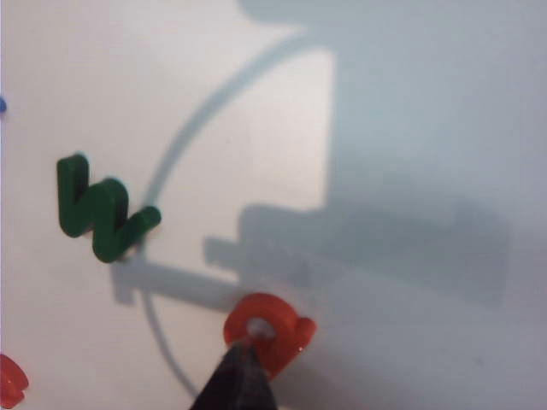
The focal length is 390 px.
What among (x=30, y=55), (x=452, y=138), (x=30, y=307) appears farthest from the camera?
(x=30, y=307)

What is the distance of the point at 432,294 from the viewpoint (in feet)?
0.30

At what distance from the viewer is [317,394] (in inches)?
4.40

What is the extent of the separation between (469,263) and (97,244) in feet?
0.32

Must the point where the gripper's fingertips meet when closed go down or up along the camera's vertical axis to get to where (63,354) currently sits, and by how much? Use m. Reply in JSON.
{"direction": "down", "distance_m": 0.019}

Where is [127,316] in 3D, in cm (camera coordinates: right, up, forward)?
(-4.9, -3.7, 12.7)

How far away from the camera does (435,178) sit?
0.267ft

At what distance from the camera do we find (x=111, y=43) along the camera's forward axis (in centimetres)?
9.6

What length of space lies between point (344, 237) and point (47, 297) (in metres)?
0.11

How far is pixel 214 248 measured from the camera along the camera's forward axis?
10.7cm

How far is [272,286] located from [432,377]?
0.05 meters

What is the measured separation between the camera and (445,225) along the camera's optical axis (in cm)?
8.4

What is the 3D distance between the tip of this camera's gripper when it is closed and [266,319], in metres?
0.01

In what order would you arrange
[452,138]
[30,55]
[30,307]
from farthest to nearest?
[30,307] → [30,55] → [452,138]

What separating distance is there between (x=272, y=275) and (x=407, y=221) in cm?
3.8

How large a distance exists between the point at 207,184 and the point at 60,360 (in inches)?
4.05

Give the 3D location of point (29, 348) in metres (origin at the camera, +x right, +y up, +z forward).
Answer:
(-0.098, -0.057, 0.153)

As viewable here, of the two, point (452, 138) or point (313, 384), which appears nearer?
point (452, 138)

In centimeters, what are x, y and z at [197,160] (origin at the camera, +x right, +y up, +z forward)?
(-2.1, 1.1, 9.9)

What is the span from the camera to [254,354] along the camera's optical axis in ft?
0.30

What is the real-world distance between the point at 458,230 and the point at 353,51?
43mm

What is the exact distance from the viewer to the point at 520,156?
0.246 feet

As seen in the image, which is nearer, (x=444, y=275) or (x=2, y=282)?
(x=444, y=275)

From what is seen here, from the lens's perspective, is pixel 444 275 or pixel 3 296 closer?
pixel 444 275

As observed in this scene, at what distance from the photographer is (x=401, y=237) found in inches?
3.47

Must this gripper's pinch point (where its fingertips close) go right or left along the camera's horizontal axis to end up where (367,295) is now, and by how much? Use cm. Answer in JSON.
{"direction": "right", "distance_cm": 3.1}

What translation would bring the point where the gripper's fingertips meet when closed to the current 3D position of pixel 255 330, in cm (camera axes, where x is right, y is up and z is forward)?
(0.2, 0.2, 1.4)
